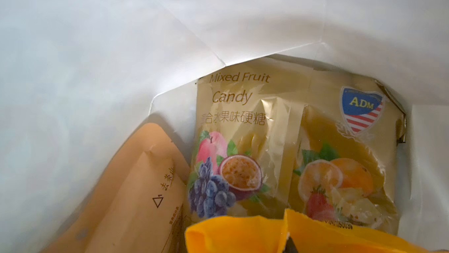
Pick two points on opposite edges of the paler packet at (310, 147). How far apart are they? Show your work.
Real size ≈ 15.5 cm
Edges: (195, 138), (395, 154)
Apparent size = √((395 − 195)² + (154 − 138)²) = 201 px
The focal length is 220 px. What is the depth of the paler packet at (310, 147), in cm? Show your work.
Distance from the camera = focal length × real size ÷ apparent size = 220 × 15.5 ÷ 201 = 17.0 cm
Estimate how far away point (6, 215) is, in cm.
11.8
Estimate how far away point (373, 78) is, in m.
0.162
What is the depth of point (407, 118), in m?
0.161
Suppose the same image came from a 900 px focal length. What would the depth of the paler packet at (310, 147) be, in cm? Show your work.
Distance from the camera = focal length × real size ÷ apparent size = 900 × 15.5 ÷ 201 = 69.4 cm
